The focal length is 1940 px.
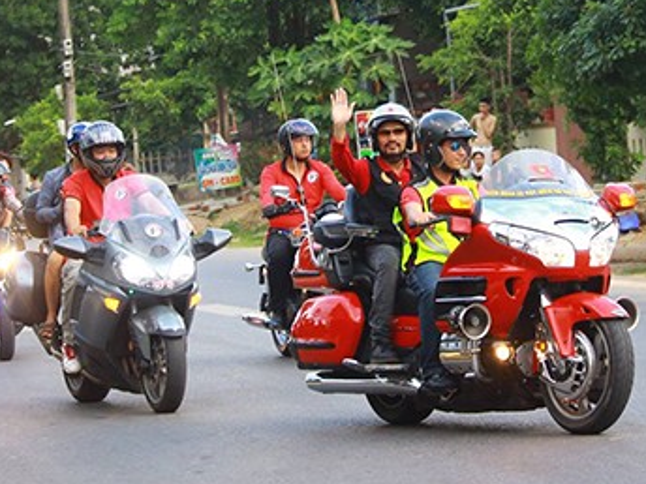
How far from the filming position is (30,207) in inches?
541

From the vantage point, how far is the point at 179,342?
37.2 ft

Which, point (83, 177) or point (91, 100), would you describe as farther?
point (91, 100)

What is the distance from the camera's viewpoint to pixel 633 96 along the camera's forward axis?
24.8 m

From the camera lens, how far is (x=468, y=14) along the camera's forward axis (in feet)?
116

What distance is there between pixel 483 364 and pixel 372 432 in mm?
1073

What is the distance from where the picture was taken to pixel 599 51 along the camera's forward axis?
23.5m

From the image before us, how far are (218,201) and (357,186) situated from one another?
1710 inches

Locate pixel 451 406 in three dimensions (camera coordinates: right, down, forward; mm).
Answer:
(656, 837, 9918)

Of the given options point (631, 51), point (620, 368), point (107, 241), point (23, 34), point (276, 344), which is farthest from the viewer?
point (23, 34)

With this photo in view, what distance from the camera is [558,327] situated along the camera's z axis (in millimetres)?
8991

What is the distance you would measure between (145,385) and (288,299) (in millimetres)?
2924

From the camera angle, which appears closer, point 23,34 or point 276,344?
point 276,344

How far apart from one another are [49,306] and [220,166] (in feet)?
125

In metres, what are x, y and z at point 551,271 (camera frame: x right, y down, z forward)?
(1.06, 0.14, 9.05)

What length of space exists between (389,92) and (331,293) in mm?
39562

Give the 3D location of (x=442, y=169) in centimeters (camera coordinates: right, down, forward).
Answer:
(62, -37, 1002)

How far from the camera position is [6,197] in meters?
16.9

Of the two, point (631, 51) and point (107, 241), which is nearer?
point (107, 241)

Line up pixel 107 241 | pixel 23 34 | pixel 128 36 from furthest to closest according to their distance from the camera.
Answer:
pixel 23 34, pixel 128 36, pixel 107 241

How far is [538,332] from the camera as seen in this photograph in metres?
9.25

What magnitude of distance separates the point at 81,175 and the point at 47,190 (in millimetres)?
980

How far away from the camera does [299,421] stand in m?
11.0
